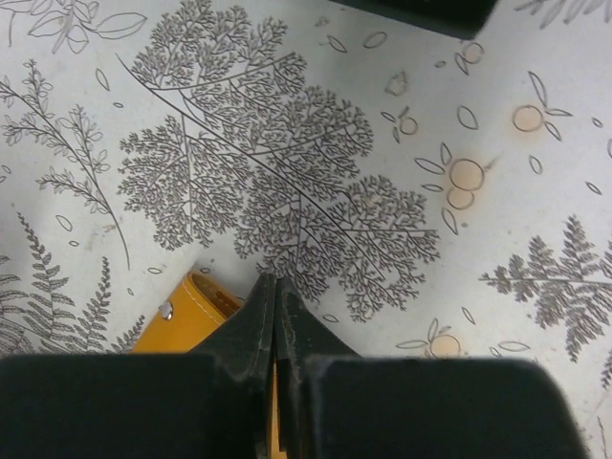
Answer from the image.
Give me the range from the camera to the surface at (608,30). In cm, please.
Approximately 12.6 cm.
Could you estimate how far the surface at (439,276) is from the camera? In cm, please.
Approximately 14.4 cm.
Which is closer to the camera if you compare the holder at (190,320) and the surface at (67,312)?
The holder at (190,320).
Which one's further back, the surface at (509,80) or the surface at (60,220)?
The surface at (60,220).
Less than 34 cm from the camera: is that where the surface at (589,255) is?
Yes.
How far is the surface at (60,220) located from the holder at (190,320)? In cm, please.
Approximately 7.2 cm.
